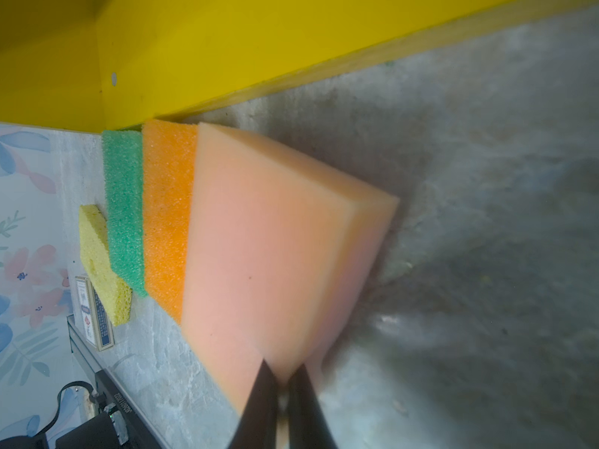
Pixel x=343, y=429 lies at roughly 11.5 centimetres from the camera.
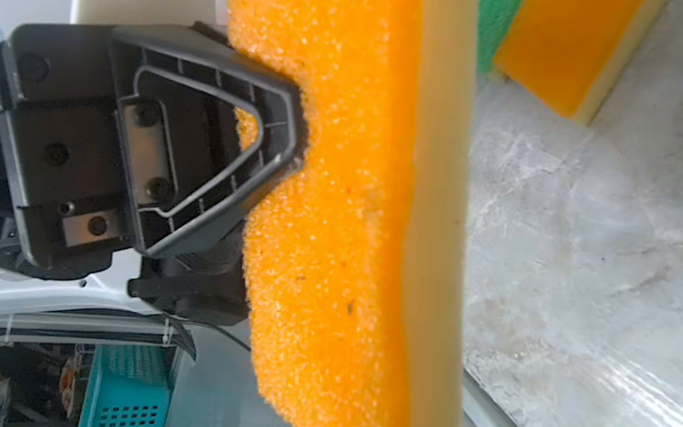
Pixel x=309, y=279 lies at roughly 12.5 centimetres from the camera.
